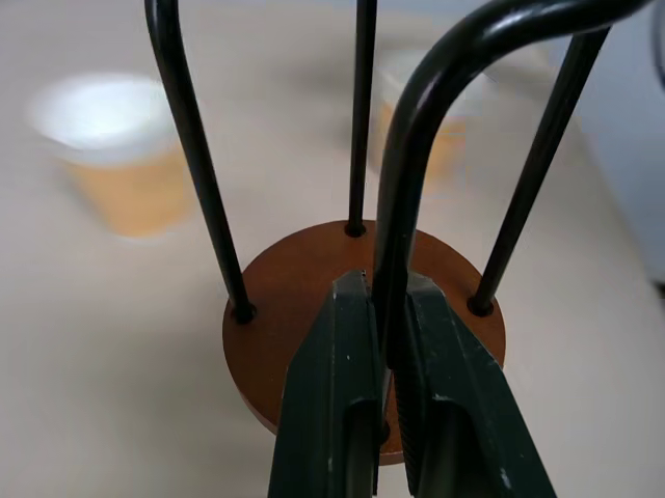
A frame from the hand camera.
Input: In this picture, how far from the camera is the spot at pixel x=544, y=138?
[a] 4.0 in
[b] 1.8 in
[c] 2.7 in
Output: a
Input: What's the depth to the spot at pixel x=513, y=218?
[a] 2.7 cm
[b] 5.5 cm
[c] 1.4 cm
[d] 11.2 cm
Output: d
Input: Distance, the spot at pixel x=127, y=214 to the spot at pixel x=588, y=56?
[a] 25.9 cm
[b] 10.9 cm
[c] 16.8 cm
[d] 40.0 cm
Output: a
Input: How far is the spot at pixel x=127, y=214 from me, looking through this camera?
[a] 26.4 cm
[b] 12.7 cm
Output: a
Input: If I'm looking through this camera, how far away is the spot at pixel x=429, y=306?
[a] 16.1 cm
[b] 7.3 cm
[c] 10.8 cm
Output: b
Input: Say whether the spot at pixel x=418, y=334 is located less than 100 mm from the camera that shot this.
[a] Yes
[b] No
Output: a
